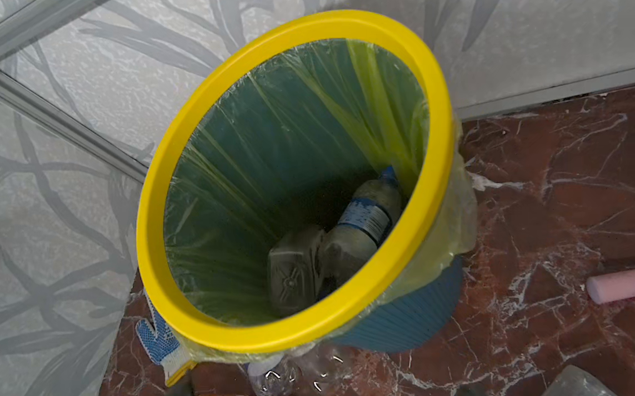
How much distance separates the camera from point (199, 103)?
37.7cm

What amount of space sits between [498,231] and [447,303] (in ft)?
0.407

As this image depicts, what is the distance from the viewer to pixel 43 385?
686mm

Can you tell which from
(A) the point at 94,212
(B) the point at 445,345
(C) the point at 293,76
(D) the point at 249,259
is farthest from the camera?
(A) the point at 94,212

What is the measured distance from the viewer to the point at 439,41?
510mm

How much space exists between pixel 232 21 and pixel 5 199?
509 millimetres

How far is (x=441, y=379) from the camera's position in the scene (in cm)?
44.4

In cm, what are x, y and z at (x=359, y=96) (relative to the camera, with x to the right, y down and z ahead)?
(4.3, -9.7, 38.0)

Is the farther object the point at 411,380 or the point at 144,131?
the point at 144,131

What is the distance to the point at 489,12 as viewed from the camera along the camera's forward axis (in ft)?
1.521

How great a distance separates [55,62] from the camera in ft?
2.035

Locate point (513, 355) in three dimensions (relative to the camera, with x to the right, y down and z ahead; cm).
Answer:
(21.7, 16.4, 42.1)

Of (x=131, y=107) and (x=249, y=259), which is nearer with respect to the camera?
(x=249, y=259)

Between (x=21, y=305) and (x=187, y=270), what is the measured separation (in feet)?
1.816

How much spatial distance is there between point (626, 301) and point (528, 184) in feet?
0.519

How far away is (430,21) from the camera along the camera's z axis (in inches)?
19.10

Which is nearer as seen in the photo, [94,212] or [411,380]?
[411,380]

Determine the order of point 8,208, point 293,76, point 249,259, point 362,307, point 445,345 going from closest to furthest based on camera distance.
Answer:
point 362,307
point 293,76
point 249,259
point 445,345
point 8,208

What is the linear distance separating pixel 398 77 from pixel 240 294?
0.747 feet

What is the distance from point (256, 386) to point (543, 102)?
538 mm

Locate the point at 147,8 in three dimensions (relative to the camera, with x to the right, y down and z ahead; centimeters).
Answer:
(-23.5, -24.6, 51.4)

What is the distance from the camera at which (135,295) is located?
0.755 m

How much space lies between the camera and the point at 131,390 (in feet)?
2.152
